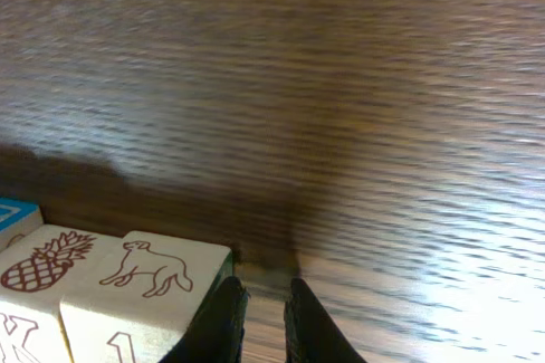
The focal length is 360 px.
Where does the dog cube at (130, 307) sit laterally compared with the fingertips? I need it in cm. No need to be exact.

3 to the left

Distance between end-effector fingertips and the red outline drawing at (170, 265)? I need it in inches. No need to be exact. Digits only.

1

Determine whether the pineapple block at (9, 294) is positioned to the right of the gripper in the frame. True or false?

false

